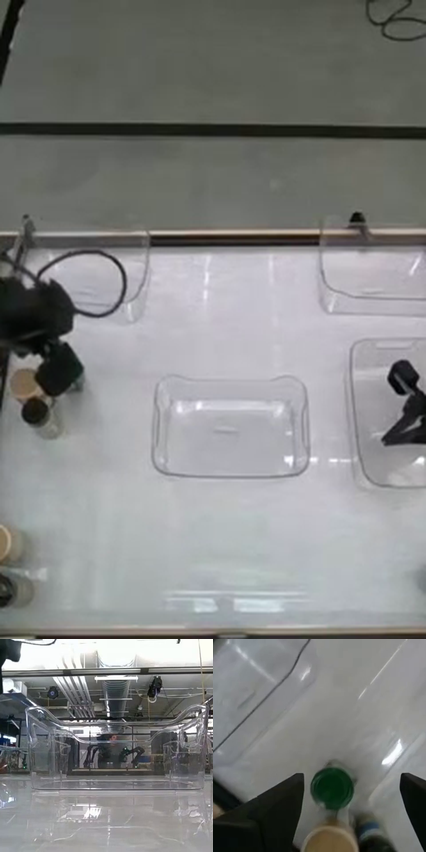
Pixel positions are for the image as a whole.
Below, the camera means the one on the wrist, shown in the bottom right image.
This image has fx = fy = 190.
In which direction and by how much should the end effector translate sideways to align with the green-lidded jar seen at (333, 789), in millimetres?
left 12 mm
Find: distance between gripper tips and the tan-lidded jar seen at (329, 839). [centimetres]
about 11 cm
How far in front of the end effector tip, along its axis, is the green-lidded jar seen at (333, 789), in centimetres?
about 7 cm
